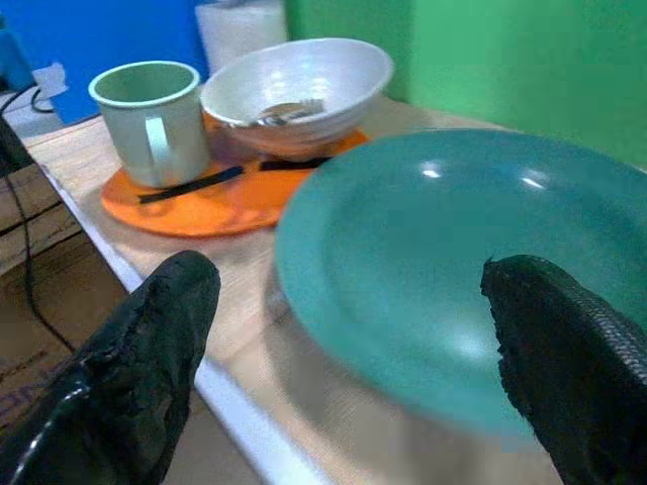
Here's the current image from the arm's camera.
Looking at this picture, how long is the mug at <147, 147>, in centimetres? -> About 10.5 cm.
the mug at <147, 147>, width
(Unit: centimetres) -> About 6.7 cm.
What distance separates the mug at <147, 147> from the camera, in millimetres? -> About 300 mm.
